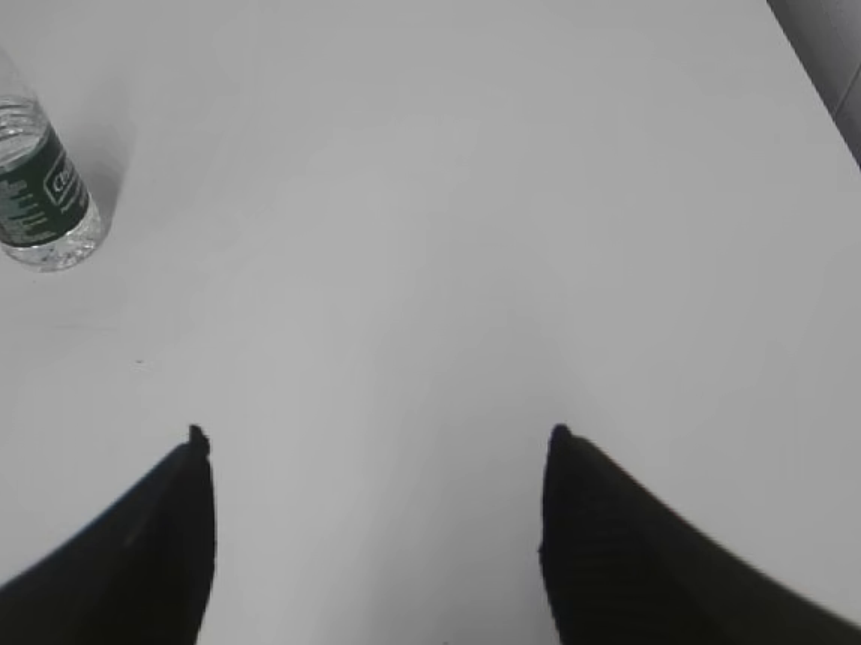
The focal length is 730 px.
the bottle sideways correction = 7 inches to the left
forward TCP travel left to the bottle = 12 inches
